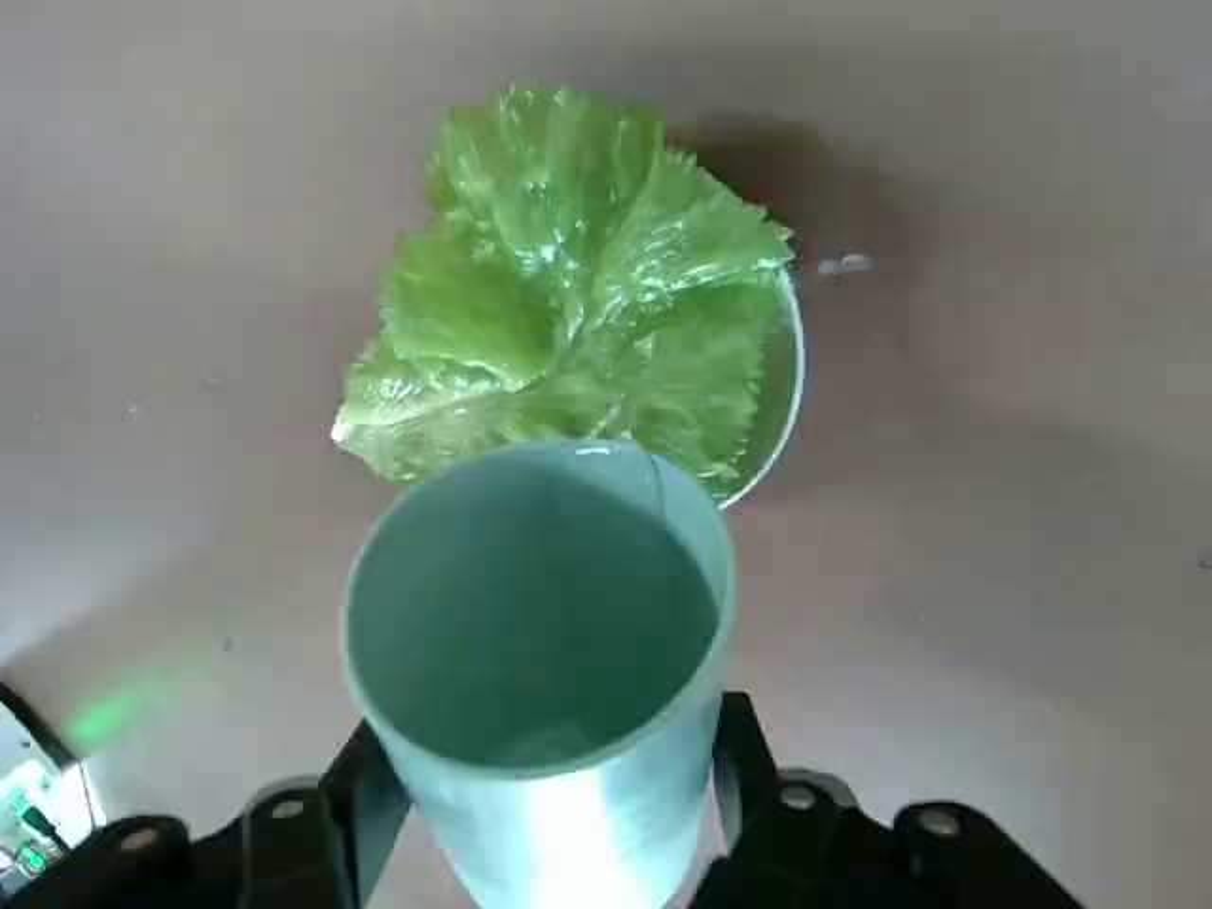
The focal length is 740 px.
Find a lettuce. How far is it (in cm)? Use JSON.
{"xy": [569, 285], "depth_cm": 21.0}
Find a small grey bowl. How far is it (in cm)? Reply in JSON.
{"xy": [784, 381], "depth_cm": 19.9}
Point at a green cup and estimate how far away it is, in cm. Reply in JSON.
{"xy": [538, 656], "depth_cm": 17.4}
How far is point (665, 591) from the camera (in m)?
0.155
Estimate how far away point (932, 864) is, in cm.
8.9
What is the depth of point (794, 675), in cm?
29.6
